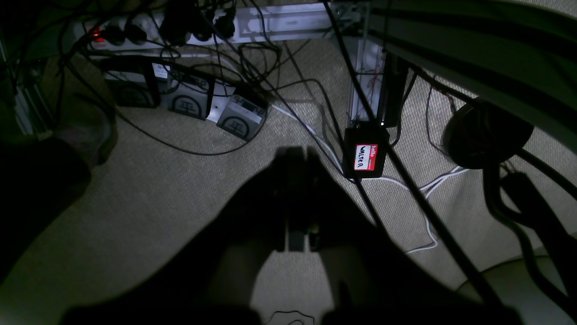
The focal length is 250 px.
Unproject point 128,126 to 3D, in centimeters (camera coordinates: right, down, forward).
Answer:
(-43.6, -10.3, 64.3)

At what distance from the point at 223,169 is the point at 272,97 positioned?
257mm

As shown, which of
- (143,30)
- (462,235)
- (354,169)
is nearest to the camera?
(143,30)

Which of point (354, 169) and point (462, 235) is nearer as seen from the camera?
point (354, 169)

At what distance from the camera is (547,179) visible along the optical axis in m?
0.759

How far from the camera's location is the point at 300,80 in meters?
0.558

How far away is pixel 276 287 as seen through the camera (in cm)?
95.2

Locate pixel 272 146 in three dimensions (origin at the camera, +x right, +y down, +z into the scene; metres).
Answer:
(-0.055, -0.050, 0.648)

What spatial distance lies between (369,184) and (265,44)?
1.682 ft

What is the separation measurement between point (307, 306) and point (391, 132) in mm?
781

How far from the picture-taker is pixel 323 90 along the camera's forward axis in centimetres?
56.7

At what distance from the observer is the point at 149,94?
1.805ft

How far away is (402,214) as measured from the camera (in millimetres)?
841

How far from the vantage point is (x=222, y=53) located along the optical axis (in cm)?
51.8

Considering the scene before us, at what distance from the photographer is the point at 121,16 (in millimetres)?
415

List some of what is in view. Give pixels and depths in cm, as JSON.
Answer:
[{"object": "red name label", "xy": [366, 151], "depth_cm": 57.0}, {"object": "power strip", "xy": [149, 34], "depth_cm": 42.9}]

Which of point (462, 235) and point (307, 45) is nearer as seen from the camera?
point (307, 45)

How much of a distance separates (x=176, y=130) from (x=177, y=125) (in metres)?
0.017
